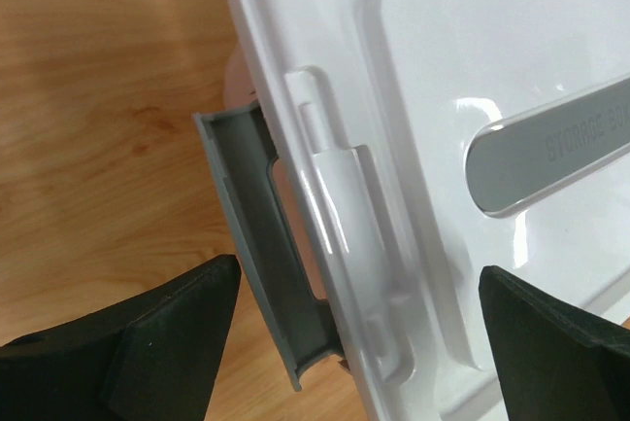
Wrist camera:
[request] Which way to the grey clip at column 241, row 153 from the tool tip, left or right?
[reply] It's left for the grey clip at column 241, row 153.
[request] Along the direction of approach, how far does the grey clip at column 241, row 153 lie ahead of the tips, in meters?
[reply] 0.024 meters.
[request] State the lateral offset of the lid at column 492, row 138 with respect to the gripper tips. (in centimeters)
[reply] Around 5.2 centimeters right.
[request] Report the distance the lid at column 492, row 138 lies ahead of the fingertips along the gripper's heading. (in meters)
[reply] 0.047 meters.
